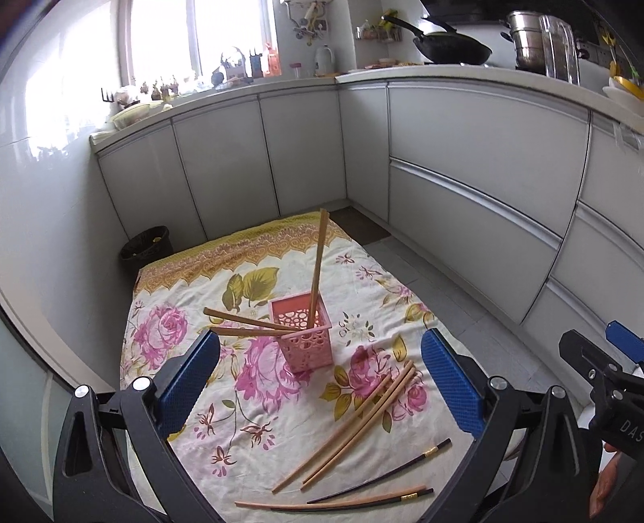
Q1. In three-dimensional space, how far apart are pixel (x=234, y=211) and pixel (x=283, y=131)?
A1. 46.0 cm

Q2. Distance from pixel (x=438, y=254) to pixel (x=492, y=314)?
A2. 31.5 cm

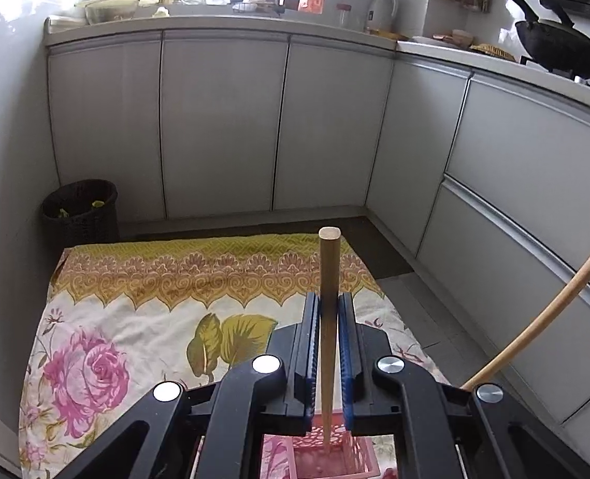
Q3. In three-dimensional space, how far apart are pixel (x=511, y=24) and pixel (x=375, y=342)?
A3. 156.5 cm

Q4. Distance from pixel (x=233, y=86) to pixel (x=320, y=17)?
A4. 77.2 cm

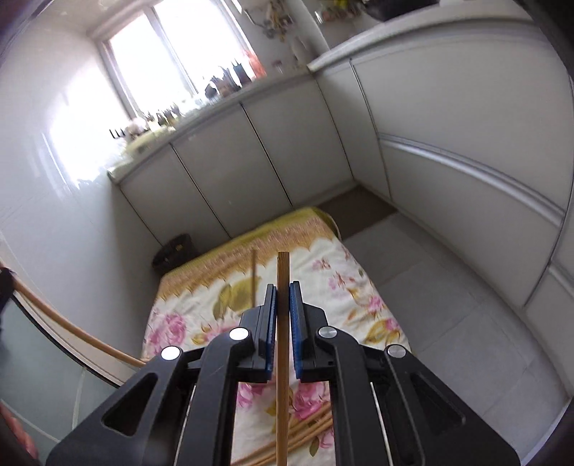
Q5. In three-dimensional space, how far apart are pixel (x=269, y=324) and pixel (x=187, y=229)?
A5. 122.5 cm

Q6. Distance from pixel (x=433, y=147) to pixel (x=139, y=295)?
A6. 124.4 cm

